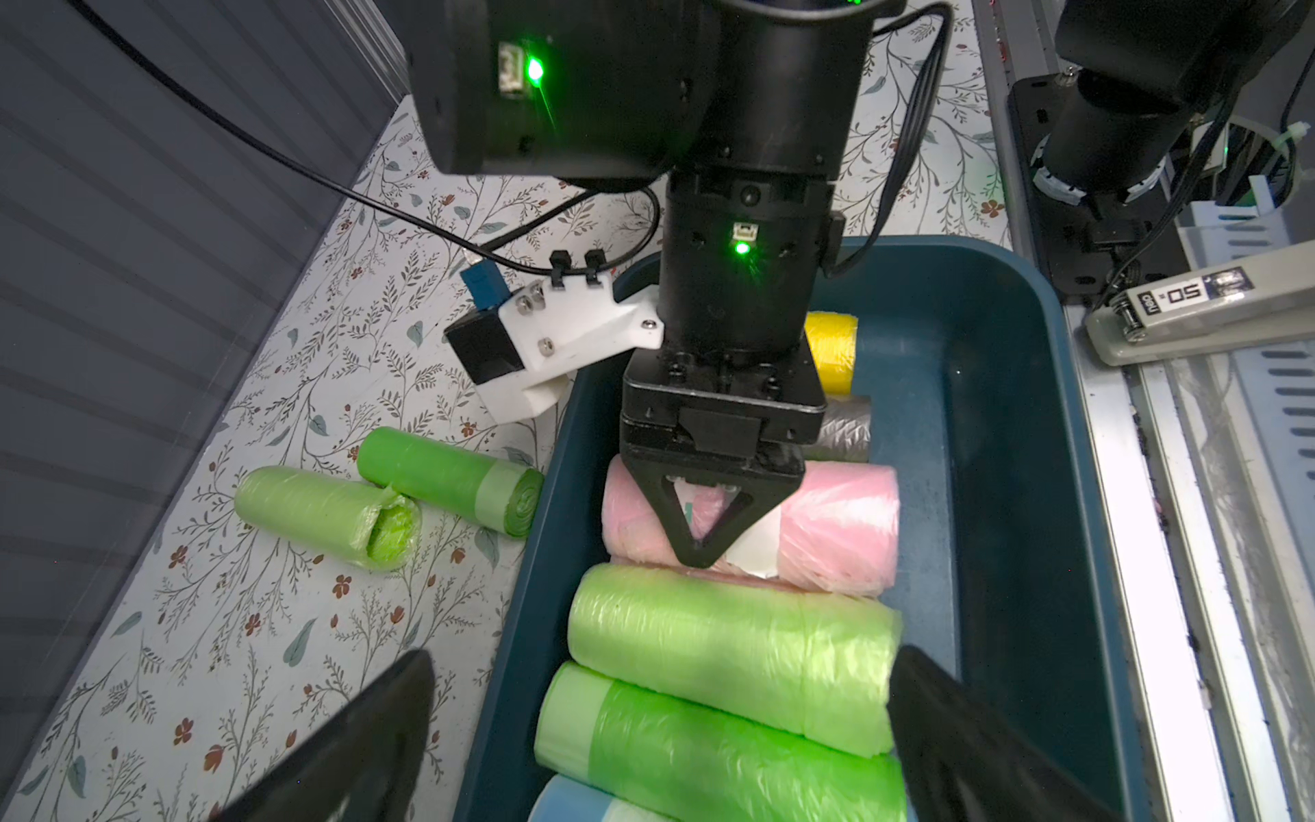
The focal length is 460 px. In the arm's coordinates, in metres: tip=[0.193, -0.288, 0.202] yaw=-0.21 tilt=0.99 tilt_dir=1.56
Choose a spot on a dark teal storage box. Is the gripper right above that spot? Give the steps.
Dark teal storage box: pixel (1002, 594)
Spot straight below the gripper: (730, 671)
Error right in the picture: about 0.124 m
Error up in the picture: about 0.032 m
Picture right, in the arm's axes = (cos(yaw), sin(yaw)) = (cos(-0.21), sin(-0.21)) = (0.978, -0.208)
Picture up, in the arm's axes = (-sin(yaw), cos(yaw)) = (0.208, 0.978)
Move = error right * picture right + error up * picture up = 0.124 * (0.978, -0.208) + 0.032 * (0.208, 0.978) = (0.128, 0.006) m
Target = tip + move = (0.193, -0.288) + (0.128, 0.006) = (0.321, -0.282) m
Distance to move = sqrt(0.128^2 + 0.006^2) = 0.128 m
Lined up (within 0.02 m)? 0.128 >= 0.02, so no
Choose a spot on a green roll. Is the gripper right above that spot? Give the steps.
Green roll: pixel (783, 657)
Spot straight below the gripper: (730, 671)
Error right in the picture: about 0.021 m
Error up in the picture: about 0.004 m
Picture right, in the arm's axes = (cos(yaw), sin(yaw)) = (cos(-0.21), sin(-0.21)) = (0.978, -0.208)
Picture up, in the arm's axes = (-sin(yaw), cos(yaw)) = (0.208, 0.978)
Move = error right * picture right + error up * picture up = 0.021 * (0.978, -0.208) + 0.004 * (0.208, 0.978) = (0.021, 0.000) m
Target = tip + move = (0.193, -0.288) + (0.021, 0.000) = (0.214, -0.288) m
Distance to move = sqrt(0.021^2 + 0.000^2) = 0.021 m
Lined up (within 0.02 m)? 0.021 >= 0.02, so no
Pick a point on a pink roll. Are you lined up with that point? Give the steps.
Pink roll: pixel (837, 555)
Spot straight below the gripper: (730, 671)
Error right in the picture: about 0.046 m
Error up in the picture: about 0.039 m
Picture right, in the arm's axes = (cos(yaw), sin(yaw)) = (cos(-0.21), sin(-0.21)) = (0.978, -0.208)
Picture up, in the arm's axes = (-sin(yaw), cos(yaw)) = (0.208, 0.978)
Move = error right * picture right + error up * picture up = 0.046 * (0.978, -0.208) + 0.039 * (0.208, 0.978) = (0.053, 0.029) m
Target = tip + move = (0.193, -0.288) + (0.053, 0.029) = (0.246, -0.259) m
Distance to move = sqrt(0.053^2 + 0.029^2) = 0.060 m
Lined up (within 0.02 m)? 0.060 >= 0.02, so no
